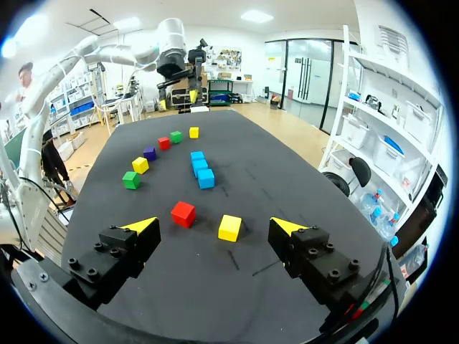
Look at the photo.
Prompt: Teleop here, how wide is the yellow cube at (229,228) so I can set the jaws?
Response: 0.031 m.

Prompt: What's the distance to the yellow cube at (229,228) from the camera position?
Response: 0.214 m.

